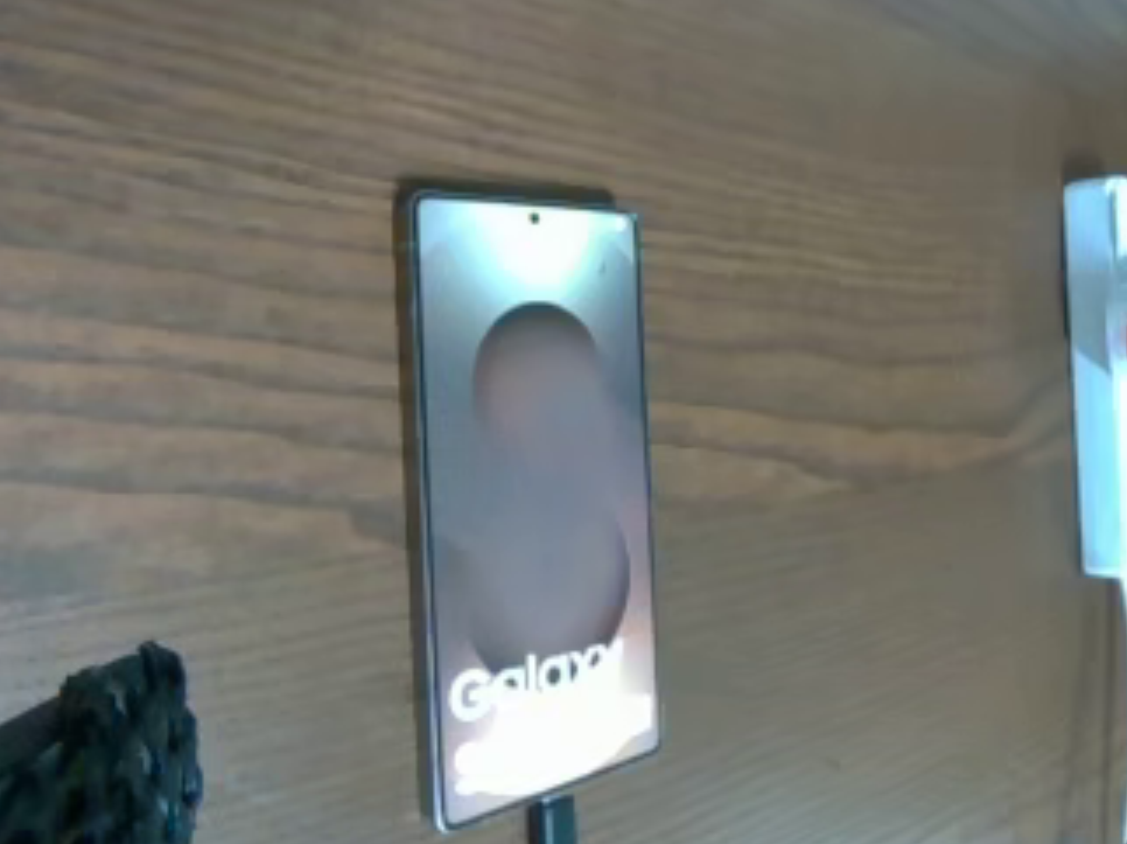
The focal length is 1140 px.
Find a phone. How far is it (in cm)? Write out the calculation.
Pixel: (530, 425)
Endpoints: (518, 196), (544, 791)
Size in the image = √((544 - 518)² + (791 - 196)²) = 596 px
True size ≈ 16.1 cm
Distance = focal length × true size / size in the image = 1140 × 16.1 / 596 = 30.8 cm
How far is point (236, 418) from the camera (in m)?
0.257
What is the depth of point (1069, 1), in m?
0.613
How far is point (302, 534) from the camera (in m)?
0.268
